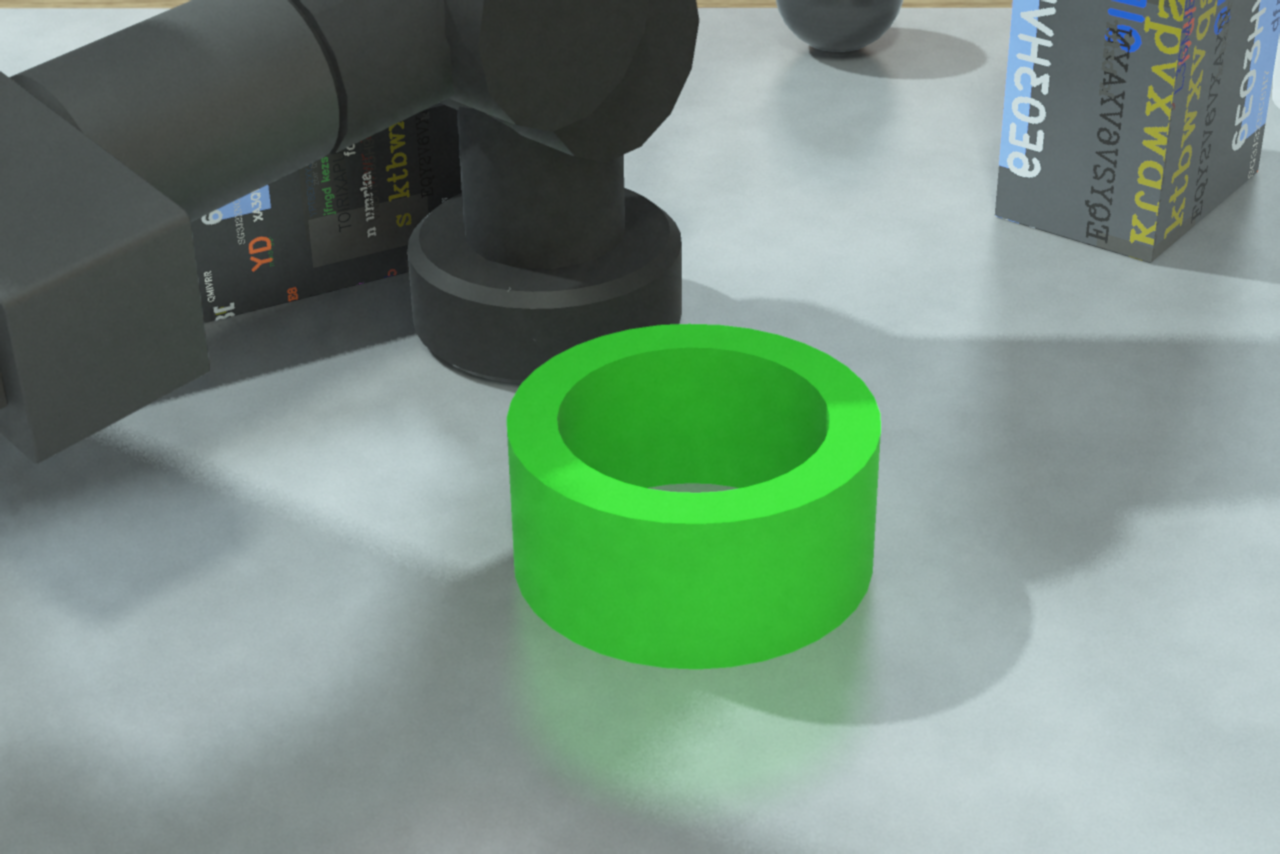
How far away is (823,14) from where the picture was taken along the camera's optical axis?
0.91 m

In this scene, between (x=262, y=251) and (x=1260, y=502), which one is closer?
(x=1260, y=502)

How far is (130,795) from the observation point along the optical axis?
54.1 cm

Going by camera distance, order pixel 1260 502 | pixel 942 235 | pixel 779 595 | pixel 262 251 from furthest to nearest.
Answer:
pixel 942 235 → pixel 262 251 → pixel 1260 502 → pixel 779 595

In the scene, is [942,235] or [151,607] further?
[942,235]

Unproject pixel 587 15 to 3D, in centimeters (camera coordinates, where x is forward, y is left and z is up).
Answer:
(62.2, 1.5, 11.9)

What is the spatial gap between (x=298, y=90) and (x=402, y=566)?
0.14 m

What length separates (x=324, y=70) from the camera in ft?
1.89

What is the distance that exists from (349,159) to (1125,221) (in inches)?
10.87

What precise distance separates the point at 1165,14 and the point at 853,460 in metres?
0.24

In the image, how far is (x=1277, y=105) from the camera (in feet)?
2.91

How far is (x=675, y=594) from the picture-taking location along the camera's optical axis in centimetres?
56.7

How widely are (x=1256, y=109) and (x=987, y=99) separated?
12.4 centimetres

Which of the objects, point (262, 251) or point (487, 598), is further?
point (262, 251)

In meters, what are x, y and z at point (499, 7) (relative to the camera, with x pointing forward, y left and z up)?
(0.594, 0.039, 0.116)

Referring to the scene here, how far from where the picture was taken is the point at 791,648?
585 millimetres

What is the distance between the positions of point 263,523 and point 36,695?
9.3 cm

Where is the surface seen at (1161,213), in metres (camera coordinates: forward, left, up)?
(0.764, -0.185, 0.076)

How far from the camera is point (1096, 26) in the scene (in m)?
0.74

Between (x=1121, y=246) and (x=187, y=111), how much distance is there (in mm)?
366

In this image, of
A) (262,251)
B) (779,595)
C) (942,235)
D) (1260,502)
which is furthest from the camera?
(942,235)

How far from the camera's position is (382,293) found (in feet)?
2.50

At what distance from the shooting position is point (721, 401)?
639 millimetres
